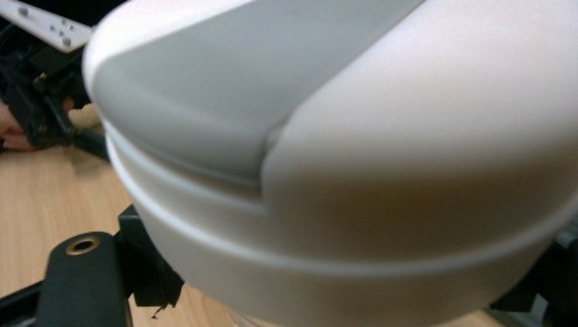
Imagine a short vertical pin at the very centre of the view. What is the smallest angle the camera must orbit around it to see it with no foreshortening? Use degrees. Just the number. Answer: 40
